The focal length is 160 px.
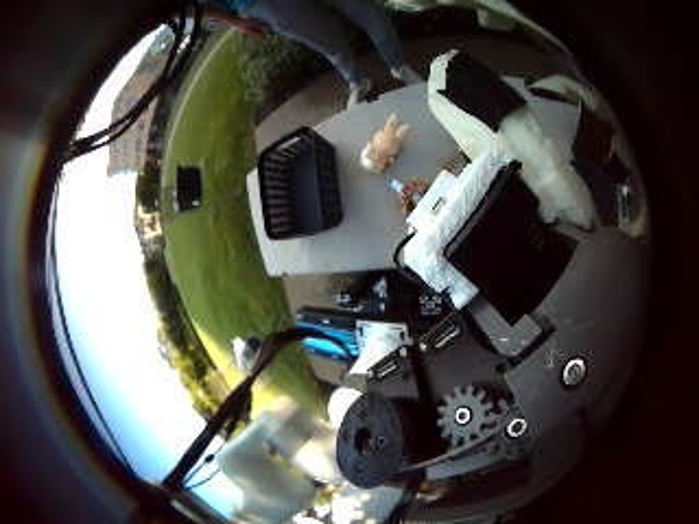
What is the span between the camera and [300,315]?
0.53m

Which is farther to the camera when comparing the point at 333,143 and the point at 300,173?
the point at 300,173

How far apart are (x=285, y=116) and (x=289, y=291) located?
1761 millimetres

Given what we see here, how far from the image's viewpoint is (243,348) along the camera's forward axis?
1.17 m

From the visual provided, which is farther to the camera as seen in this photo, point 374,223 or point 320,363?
point 320,363

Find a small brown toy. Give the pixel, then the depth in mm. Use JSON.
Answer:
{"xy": [407, 193], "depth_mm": 411}

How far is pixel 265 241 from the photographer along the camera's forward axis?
859mm

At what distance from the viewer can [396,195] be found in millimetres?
486

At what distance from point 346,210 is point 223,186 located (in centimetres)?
230.5

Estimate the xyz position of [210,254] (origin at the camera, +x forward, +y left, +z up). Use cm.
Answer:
(243.5, 245.1, 5.8)

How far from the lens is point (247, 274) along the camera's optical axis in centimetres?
205.7

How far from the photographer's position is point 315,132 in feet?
1.44

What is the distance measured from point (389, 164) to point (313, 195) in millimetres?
319

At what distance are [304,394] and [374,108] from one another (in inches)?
111.45

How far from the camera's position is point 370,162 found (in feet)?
1.38

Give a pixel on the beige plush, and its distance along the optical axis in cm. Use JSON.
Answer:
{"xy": [387, 145], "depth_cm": 39.8}

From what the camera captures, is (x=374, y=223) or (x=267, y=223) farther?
(x=267, y=223)

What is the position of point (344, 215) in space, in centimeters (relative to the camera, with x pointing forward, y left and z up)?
(59.1, 1.1, 15.5)

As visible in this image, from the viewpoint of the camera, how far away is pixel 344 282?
4.301 ft

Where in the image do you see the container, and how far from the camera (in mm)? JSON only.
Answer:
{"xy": [274, 197], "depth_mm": 640}
